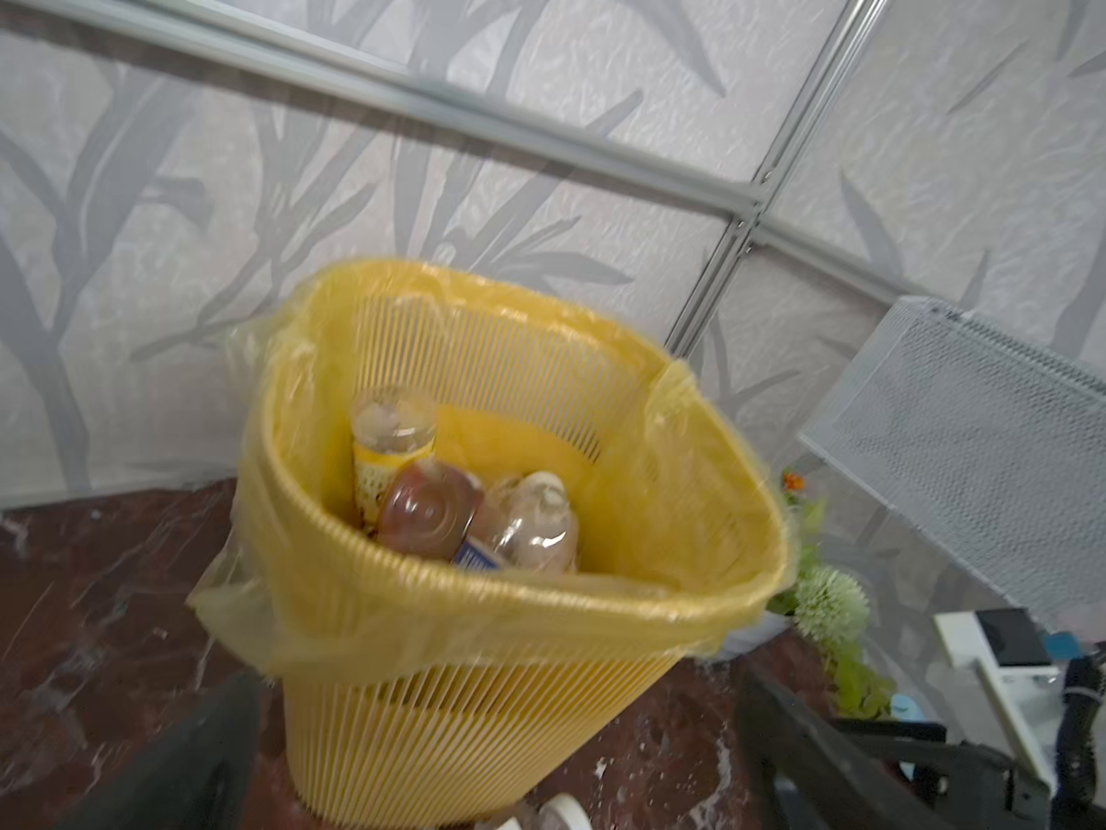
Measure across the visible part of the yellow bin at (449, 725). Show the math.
Real size ≈ 30.2 cm
Edges: (250, 663), (662, 349)
Size in pixels = √((662 - 250)² + (663 - 349)²) = 518 px
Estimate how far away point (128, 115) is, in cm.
34.3
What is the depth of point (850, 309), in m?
0.627
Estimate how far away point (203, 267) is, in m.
0.424
